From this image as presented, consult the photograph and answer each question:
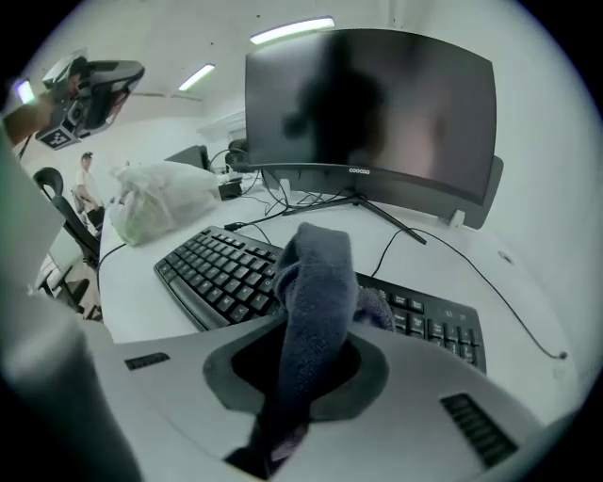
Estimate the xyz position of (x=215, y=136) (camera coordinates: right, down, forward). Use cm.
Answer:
(-244.9, -299.4, 305.6)

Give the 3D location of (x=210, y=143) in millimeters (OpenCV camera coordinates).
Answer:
(-2678, -2915, 3199)

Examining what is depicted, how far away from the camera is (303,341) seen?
0.071 m

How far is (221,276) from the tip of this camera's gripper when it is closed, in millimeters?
94

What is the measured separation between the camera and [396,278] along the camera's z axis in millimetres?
167

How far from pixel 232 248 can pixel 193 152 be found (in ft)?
2.414

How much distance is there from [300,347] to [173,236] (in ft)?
1.172

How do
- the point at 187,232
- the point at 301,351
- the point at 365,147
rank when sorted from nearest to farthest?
the point at 301,351 → the point at 365,147 → the point at 187,232

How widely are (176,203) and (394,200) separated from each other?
0.579 m

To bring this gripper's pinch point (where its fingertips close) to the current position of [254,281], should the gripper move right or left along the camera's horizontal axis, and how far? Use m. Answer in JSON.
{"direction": "left", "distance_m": 0.042}

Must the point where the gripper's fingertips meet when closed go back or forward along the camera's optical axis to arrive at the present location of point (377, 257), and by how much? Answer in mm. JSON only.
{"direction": "forward", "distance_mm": 96}

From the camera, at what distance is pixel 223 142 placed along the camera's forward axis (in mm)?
3168

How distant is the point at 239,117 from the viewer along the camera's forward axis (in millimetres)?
2526

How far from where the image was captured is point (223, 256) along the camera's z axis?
0.175m

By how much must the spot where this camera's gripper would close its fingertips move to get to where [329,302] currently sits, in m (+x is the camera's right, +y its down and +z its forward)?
(0.022, -0.019, -0.030)

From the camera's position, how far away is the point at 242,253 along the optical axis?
0.573 feet

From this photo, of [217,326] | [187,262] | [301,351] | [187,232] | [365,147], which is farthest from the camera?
[187,232]

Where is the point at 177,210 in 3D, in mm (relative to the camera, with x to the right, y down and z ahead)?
(-303, -81, 274)

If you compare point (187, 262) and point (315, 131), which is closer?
point (187, 262)

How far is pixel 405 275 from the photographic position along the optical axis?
17.0 cm

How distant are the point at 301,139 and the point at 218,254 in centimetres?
28.8

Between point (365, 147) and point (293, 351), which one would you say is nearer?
point (293, 351)

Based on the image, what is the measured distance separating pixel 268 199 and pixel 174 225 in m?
0.279

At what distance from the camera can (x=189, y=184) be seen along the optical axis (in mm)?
294

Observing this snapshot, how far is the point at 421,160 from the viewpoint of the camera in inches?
7.94

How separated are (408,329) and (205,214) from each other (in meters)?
0.482

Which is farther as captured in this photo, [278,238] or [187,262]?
[278,238]
